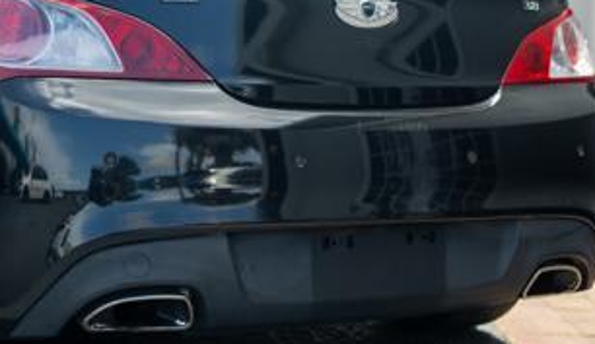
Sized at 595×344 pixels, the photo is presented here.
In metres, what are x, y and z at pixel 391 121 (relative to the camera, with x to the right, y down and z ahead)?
(0.22, -0.12, 3.00)

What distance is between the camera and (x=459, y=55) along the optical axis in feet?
10.4

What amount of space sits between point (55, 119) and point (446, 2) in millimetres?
1035

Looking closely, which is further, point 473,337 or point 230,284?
point 473,337

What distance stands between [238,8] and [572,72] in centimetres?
99

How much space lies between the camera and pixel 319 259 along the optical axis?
2957 mm

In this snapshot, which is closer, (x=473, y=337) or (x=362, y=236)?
(x=362, y=236)

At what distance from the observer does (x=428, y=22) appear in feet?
10.3

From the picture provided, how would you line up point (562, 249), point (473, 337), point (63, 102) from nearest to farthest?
point (63, 102)
point (562, 249)
point (473, 337)

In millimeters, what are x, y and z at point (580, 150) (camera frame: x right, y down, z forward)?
(719, -55, 3314)

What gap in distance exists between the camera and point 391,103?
9.92ft

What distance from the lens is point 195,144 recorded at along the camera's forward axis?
280cm

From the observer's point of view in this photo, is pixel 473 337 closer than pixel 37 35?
No

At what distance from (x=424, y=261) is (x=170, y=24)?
832 mm

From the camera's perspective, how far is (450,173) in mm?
3056

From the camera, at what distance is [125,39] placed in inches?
111

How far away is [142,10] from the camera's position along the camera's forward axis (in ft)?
9.36

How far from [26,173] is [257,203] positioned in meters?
0.51

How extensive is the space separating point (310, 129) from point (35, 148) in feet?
2.02

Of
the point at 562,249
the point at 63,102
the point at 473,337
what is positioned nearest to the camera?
the point at 63,102

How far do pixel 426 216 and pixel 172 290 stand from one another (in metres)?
0.64

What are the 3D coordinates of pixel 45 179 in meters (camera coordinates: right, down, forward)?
(-0.55, 0.02, 2.75)

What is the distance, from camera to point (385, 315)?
308 cm
